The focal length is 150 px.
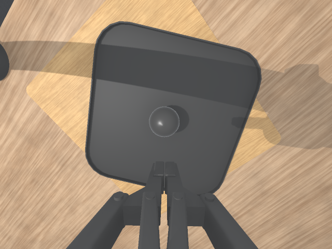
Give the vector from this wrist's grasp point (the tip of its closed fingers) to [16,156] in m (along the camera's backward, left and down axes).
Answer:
(-0.247, 0.357, 0.043)

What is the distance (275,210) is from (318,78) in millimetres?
303

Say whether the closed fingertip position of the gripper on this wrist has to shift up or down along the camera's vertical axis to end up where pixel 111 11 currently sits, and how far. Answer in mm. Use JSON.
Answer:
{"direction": "up", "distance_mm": 234}

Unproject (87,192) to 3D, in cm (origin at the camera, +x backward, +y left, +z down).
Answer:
(-37.1, 19.6, 17.0)

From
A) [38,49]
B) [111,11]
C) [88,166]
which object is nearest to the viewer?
[111,11]

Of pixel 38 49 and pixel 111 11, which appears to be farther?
pixel 38 49

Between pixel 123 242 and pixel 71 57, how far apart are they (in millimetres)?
474

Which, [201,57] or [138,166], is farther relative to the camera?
[138,166]

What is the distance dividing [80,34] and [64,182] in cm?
33.6

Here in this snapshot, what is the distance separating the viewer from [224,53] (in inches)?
10.57

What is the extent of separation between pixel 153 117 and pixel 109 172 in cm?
18.7

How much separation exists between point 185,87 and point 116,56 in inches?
5.64

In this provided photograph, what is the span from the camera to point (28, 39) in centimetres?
28.6

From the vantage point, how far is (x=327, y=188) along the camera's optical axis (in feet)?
1.09

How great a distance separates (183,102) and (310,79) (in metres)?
0.24

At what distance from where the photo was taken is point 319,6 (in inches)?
9.75

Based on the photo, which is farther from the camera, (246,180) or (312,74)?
(246,180)

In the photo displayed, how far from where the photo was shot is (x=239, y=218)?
1.198ft

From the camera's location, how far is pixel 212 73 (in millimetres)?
278

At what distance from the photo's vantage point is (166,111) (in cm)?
25.6

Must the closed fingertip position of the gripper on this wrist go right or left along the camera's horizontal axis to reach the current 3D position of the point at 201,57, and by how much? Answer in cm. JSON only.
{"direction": "right", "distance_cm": 6.6}

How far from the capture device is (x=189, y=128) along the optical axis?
0.31 meters

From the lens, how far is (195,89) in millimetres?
287

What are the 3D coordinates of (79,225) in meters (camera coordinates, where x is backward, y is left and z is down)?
(-0.400, 0.234, 0.273)

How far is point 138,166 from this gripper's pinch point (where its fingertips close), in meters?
0.25

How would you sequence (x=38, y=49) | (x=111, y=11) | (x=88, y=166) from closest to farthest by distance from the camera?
(x=111, y=11)
(x=38, y=49)
(x=88, y=166)

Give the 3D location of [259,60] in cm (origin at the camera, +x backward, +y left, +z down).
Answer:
(-27.3, -17.2, -11.8)
